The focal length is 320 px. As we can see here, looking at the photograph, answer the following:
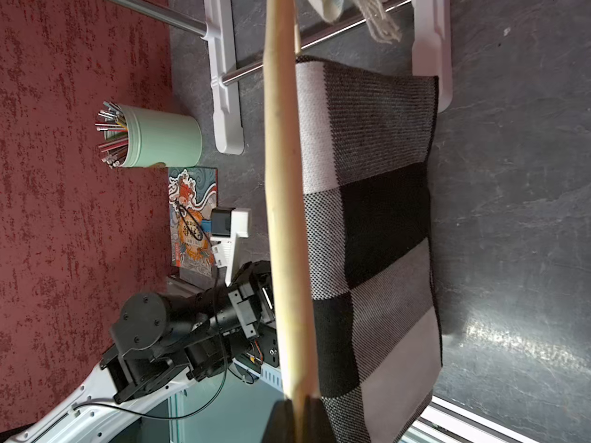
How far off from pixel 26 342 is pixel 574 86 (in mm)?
943

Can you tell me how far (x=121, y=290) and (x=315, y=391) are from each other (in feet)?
2.657

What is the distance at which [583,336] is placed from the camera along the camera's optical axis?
1.089 ft

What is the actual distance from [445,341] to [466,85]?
11.81 inches

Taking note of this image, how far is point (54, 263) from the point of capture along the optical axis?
2.140 feet

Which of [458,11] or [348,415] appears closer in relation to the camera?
[348,415]

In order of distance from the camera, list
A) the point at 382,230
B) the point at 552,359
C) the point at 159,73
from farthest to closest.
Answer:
1. the point at 159,73
2. the point at 552,359
3. the point at 382,230

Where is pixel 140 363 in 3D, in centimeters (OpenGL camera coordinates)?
(-18.8, -16.1, -37.7)

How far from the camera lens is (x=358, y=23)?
0.447 metres

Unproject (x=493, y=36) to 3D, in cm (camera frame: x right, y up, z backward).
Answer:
(21.8, 18.8, -35.8)

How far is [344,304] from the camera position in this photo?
0.233 metres

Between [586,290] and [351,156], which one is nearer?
[351,156]

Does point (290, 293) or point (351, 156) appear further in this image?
point (351, 156)

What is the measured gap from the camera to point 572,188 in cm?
32.8

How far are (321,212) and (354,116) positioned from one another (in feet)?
0.237

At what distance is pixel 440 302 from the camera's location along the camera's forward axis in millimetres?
416

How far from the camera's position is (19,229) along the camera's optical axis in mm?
603

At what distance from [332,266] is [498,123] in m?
0.276

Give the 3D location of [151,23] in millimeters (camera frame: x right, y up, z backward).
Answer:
(-334, 427, -758)

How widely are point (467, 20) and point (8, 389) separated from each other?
0.957m

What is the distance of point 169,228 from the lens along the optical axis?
33.47 inches

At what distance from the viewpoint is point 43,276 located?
2.101 ft

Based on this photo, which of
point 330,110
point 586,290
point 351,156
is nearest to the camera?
point 330,110
